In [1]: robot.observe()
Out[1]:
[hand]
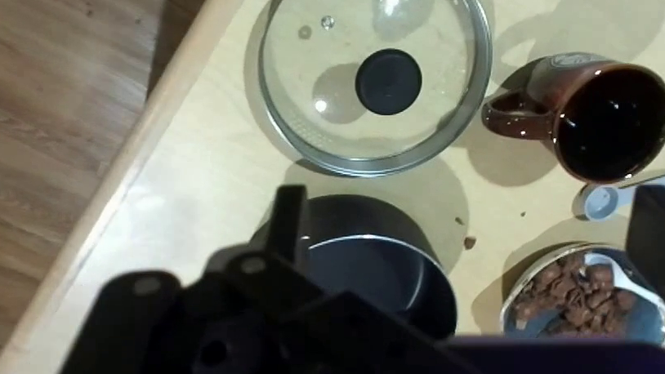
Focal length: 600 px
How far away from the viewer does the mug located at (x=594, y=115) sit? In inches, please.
20.4 inches.
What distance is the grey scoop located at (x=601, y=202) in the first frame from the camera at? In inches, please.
I'd estimate 24.8 inches.
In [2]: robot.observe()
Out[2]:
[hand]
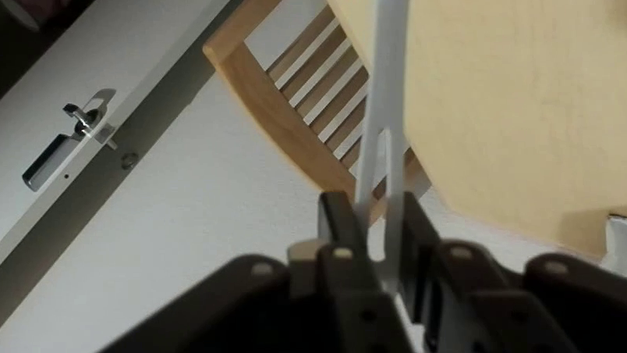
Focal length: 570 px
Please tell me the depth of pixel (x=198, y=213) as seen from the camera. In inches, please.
Maybe 53.8 inches.
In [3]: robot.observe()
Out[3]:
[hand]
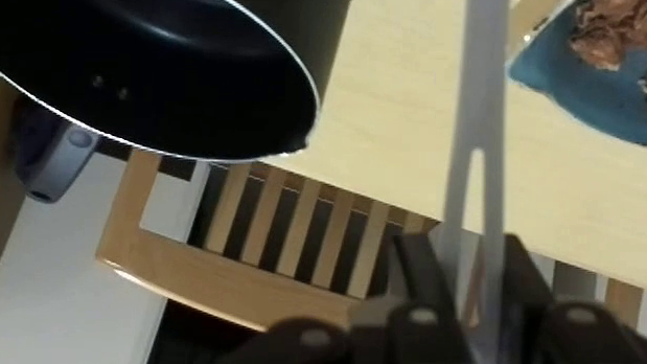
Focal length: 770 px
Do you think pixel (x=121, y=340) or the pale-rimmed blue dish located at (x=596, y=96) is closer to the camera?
the pale-rimmed blue dish located at (x=596, y=96)
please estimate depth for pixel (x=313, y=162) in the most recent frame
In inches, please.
The camera is 27.4 inches from pixel (x=313, y=162) in the most recent frame.
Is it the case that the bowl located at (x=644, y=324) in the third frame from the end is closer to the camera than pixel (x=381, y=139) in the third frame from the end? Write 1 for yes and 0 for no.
0
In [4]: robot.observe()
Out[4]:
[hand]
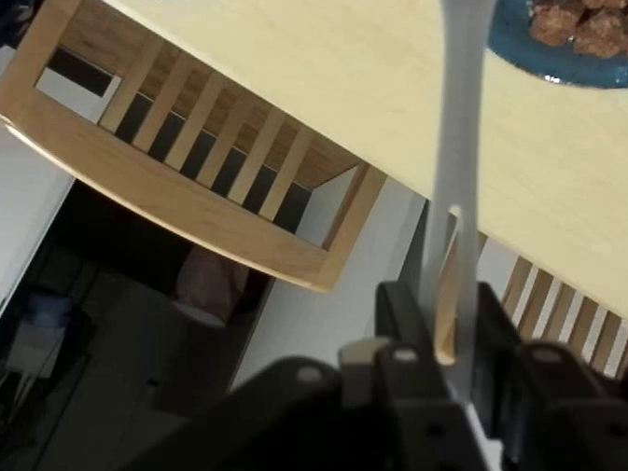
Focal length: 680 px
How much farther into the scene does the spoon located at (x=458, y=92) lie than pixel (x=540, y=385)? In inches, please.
My estimate is 1.2 inches.
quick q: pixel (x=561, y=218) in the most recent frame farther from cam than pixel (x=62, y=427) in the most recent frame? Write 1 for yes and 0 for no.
0
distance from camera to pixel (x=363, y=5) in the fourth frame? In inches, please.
I'd estimate 20.6 inches.
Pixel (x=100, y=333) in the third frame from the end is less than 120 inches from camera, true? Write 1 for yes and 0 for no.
1
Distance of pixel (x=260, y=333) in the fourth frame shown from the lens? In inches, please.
99.3 inches from the camera.
